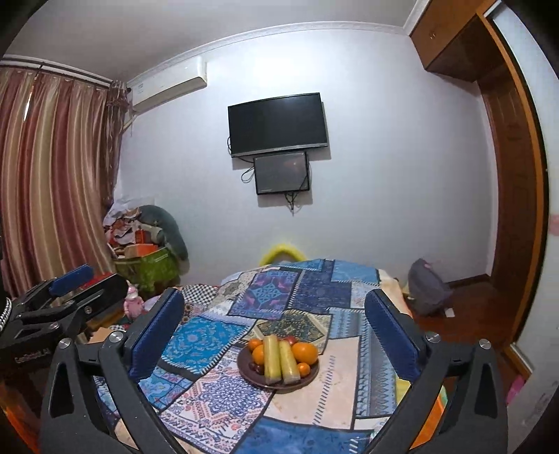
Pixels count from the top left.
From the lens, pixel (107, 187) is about 166.9 cm away.
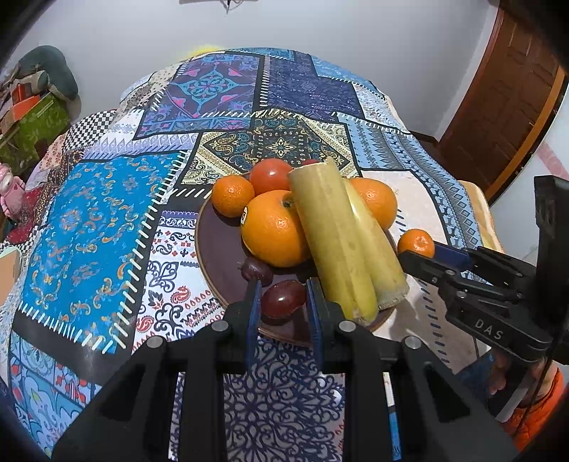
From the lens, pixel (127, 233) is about 17.1 cm away.
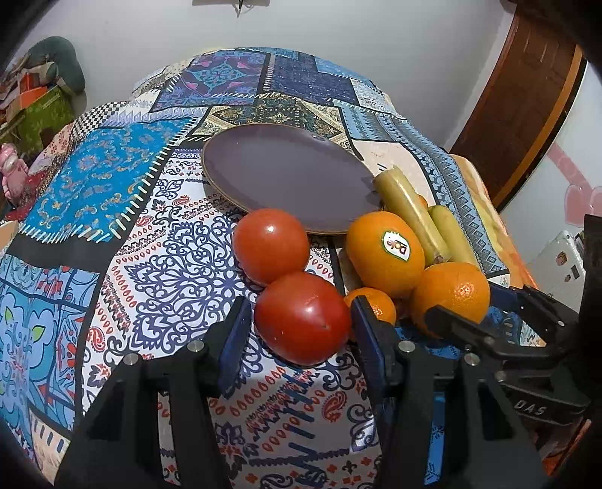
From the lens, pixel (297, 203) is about 20.8 cm away.
